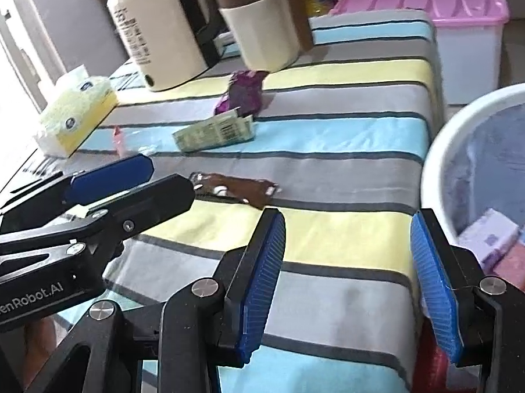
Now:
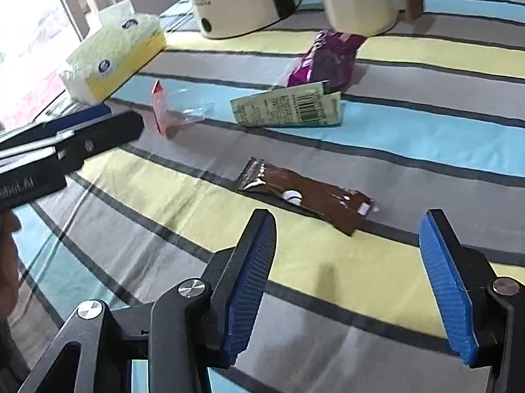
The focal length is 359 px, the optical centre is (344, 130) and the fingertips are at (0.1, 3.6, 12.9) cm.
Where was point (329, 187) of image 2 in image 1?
[246, 181]
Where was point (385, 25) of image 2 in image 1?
[288, 59]
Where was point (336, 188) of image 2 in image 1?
[251, 180]
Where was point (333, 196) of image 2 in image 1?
[249, 186]
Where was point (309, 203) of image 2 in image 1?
[233, 193]
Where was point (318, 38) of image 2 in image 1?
[231, 77]
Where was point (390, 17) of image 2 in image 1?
[291, 52]
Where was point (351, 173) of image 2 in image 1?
[262, 170]
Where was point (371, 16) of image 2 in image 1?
[276, 54]
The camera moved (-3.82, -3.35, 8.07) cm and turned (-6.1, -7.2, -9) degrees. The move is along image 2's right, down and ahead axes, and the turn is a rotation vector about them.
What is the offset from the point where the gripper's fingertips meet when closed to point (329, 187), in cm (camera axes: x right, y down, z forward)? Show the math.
In image 1: (246, 181)
Lens distortion: small
Corrected for the turn = (246, 181) rotated by (6.1, 7.2, 9) degrees = (290, 130)
Parallax in y = 130 - 187 = -57 px
Pixels from centre = 130 - 130 = 0 px
Depth = (focal length * move down - pixels from centre * move ahead) / parallax = (359 * (-3.35) - 0 * 8.07) / (-57) = (-1202.65 - 0) / (-57) = -1202.65 / (-57) = 21.1 cm
Right of the camera = (x - centre x) * depth / focal length = (329 - 344) * 21.1 / 359 = -0.9 cm
Down from the camera = (y - centre y) * depth / focal length = (187 - 130) * 21.1 / 359 = 3.4 cm
From the fingertips = (right, down, depth) - fingertips = (-0.9, 3.4, 21.1) - (0.1, 3.6, 12.9) = (-1.0, -0.2, 8.2) cm
If I closed now, would that point be between the fingertips? no
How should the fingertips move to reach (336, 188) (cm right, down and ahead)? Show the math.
In image 1: (251, 180)
Lens distortion: small
Corrected for the turn = (251, 180) rotated by (6.1, 7.2, 9) degrees = (295, 130)
Parallax in y = 130 - 188 = -58 px
Pixels from centre = 130 - 130 = 0 px
Depth = (focal length * move down - pixels from centre * move ahead) / parallax = (359 * (-3.35) - 0 * 8.07) / (-58) = (-1202.65 - 0) / (-58) = -1202.65 / (-58) = 20.7 cm
Right of the camera = (x - centre x) * depth / focal length = (336 - 344) * 20.7 / 359 = -0.5 cm
Down from the camera = (y - centre y) * depth / focal length = (188 - 130) * 20.7 / 359 = 3.3 cm
From the fingertips = (right, down, depth) - fingertips = (-0.5, 3.3, 20.7) - (0.1, 3.6, 12.9) = (-0.6, -0.3, 7.8) cm
If I closed now, would that point be between the fingertips? no
